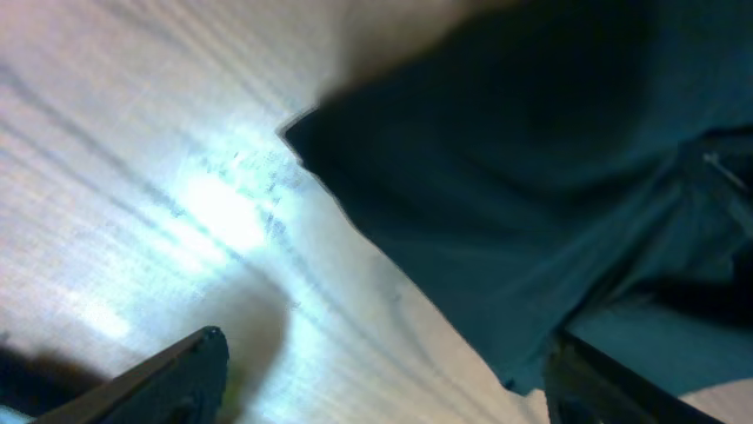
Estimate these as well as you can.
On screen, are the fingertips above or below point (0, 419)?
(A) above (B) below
(A) above
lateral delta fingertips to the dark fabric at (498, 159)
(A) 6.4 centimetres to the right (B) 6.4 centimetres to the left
(A) 6.4 centimetres to the right
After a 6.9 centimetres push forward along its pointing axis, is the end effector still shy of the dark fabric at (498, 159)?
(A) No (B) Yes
(B) Yes
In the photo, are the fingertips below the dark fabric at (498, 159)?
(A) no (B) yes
(B) yes
